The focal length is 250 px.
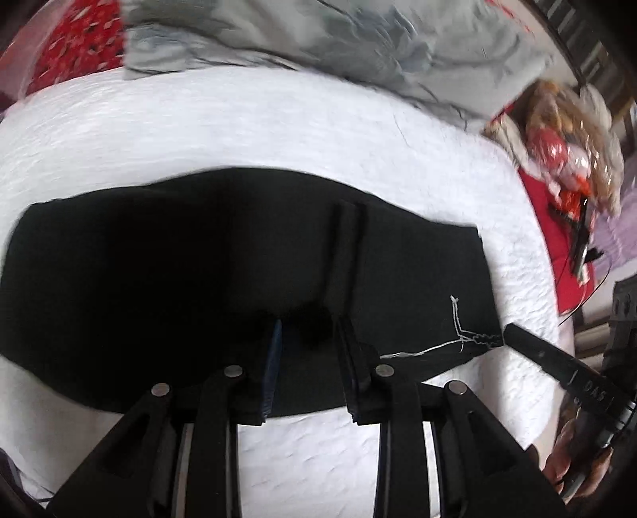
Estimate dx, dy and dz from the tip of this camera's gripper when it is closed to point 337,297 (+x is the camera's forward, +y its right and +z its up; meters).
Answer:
(0.010, 0.017, 0.014)

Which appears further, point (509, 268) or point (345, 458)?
point (509, 268)

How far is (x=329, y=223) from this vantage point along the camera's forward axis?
15.0 centimetres

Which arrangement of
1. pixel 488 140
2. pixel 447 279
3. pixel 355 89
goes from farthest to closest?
pixel 488 140
pixel 355 89
pixel 447 279

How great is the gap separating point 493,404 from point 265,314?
26.0 cm

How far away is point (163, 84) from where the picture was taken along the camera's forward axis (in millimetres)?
196

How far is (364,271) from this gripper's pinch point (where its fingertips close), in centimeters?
4.8

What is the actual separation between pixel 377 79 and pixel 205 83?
0.788 feet

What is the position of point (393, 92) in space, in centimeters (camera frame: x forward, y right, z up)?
(29.9, 13.5, 26.4)

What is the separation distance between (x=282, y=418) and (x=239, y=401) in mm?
80

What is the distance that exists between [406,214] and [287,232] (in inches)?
3.54

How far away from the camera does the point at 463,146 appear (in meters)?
0.30

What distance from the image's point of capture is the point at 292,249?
0.14m

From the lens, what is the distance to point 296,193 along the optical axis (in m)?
0.15

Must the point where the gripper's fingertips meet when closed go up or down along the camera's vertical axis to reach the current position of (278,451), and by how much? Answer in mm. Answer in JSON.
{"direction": "down", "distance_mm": 85}

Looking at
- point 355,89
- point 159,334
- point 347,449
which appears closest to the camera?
point 159,334

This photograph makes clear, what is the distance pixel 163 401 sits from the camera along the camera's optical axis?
5.9cm

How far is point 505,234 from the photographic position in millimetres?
252

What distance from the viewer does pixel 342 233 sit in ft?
0.49

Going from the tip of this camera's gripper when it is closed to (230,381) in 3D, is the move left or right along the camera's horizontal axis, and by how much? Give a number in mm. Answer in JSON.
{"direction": "left", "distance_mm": 25}

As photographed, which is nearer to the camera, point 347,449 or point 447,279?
point 347,449

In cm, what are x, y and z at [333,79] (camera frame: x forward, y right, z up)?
(27.5, 3.8, 25.8)

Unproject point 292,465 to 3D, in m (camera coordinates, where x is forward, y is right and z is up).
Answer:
(0.118, -0.010, -0.133)

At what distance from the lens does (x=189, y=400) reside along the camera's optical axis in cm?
6.5

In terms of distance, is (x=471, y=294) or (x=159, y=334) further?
(x=471, y=294)

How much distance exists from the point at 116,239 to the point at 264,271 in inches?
3.57

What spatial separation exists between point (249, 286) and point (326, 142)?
0.15 m
